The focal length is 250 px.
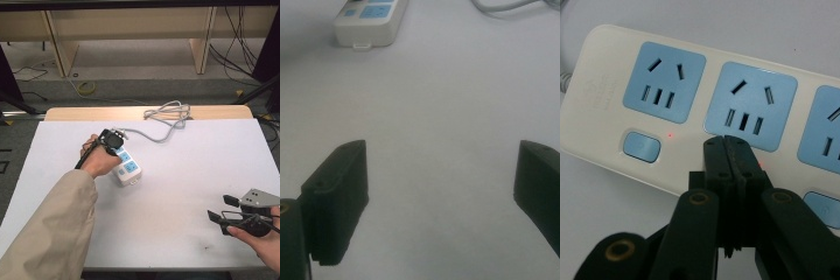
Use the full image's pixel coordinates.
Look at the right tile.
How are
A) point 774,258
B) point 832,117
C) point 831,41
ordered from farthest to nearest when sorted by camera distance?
1. point 831,41
2. point 832,117
3. point 774,258

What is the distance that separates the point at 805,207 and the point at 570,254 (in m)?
0.14

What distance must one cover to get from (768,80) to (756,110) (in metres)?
0.01

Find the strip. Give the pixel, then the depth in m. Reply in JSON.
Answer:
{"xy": [601, 87], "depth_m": 0.127}

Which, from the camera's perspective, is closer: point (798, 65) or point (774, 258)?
point (774, 258)

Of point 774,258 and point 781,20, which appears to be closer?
point 774,258

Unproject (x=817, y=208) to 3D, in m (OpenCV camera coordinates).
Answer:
(0.048, 0.028, 0.102)

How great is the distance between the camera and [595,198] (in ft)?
0.50

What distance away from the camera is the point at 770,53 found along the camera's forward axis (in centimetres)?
14.4

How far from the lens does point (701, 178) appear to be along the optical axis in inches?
3.42

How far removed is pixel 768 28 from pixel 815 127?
2.86 inches

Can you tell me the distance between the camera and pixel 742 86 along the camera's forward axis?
113mm

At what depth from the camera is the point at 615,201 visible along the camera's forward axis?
15.0 centimetres

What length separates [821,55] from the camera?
138 mm

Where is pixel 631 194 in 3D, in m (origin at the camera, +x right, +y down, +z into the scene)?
(-0.040, 0.032, 0.149)

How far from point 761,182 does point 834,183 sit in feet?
0.15

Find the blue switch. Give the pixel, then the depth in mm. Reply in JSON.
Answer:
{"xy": [642, 145], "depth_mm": 120}

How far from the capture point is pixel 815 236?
5.6cm

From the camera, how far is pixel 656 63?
0.12 metres
